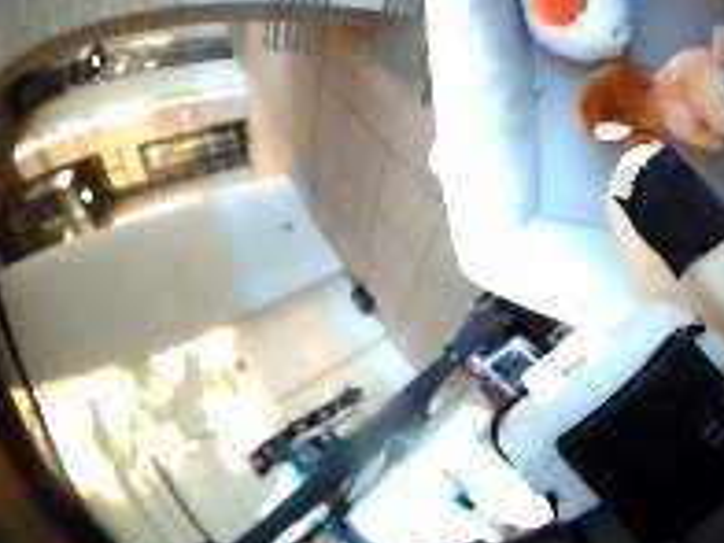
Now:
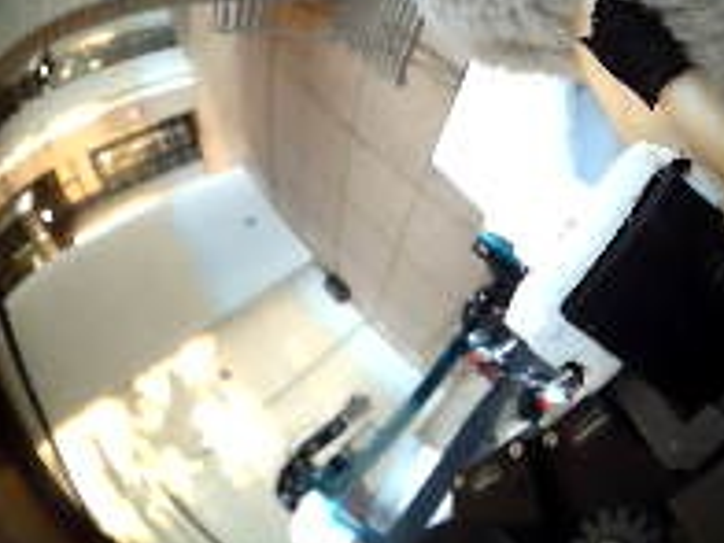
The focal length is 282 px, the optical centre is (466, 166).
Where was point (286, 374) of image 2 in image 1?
[300, 376]
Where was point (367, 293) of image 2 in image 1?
[391, 307]
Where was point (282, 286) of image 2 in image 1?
[311, 290]
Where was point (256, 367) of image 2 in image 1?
[273, 364]
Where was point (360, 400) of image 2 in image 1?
[353, 391]
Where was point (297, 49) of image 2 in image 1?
[343, 71]
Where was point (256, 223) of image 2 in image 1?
[292, 229]
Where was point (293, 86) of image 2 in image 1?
[338, 105]
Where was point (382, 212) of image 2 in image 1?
[410, 228]
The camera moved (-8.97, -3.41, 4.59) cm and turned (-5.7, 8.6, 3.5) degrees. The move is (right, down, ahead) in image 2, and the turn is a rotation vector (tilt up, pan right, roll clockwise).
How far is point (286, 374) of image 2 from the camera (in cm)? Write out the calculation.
Same point in image 1: (300, 376)
Lens distortion: too large to triangulate
Depth ≈ 199.1 cm
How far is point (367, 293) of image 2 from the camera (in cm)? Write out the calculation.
Same point in image 1: (391, 307)
Lens distortion: too large to triangulate
Depth ≈ 247.5 cm
